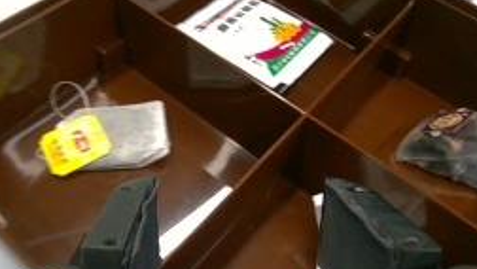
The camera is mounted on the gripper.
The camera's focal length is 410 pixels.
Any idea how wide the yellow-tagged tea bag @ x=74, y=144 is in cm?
About 3.3cm
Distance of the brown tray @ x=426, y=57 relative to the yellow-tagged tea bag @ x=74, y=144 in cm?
About 21.8cm
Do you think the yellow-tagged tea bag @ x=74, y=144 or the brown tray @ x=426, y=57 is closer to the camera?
The yellow-tagged tea bag
